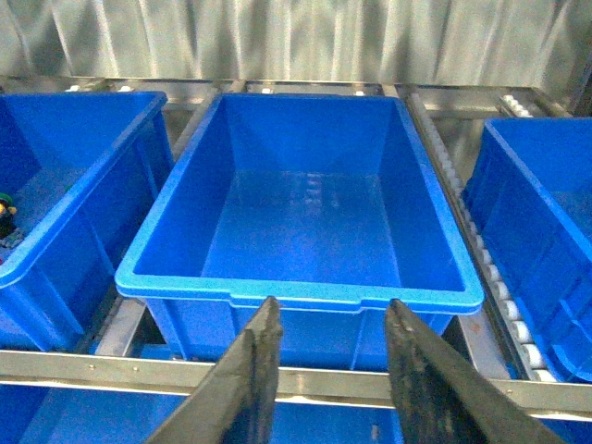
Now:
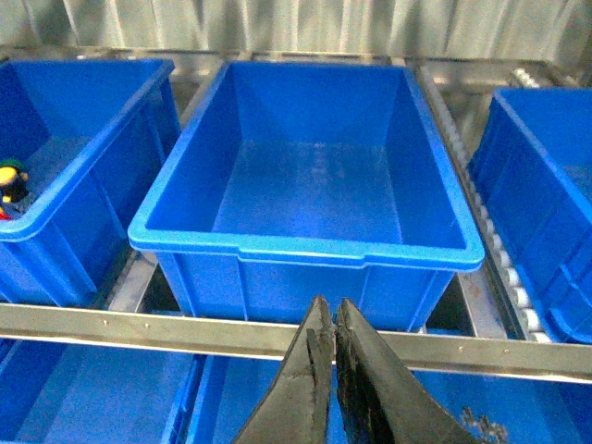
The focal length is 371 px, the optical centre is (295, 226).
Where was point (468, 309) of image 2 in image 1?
[468, 346]
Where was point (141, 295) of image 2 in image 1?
[129, 337]
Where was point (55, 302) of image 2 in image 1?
[38, 346]
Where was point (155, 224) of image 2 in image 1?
[144, 268]
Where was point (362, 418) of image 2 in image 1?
on the gripper
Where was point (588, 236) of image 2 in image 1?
[587, 271]
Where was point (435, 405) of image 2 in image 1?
on the gripper
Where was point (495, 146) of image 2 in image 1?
[488, 175]
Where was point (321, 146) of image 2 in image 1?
[314, 176]
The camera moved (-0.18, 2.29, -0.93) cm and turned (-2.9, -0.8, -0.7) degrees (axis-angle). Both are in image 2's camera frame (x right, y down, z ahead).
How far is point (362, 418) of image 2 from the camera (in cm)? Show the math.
Same point in image 1: it moves with the camera, so can't triangulate
Estimated depth ≈ 7.0 cm
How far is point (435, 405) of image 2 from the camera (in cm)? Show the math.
Same point in image 1: it moves with the camera, so can't triangulate
Estimated depth ≈ 6.6 cm
